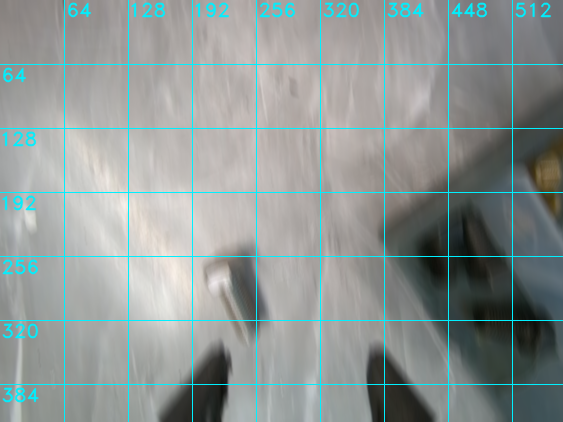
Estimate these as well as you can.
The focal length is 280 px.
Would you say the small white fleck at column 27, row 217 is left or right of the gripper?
left
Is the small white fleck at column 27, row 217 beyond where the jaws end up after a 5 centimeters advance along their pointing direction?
yes
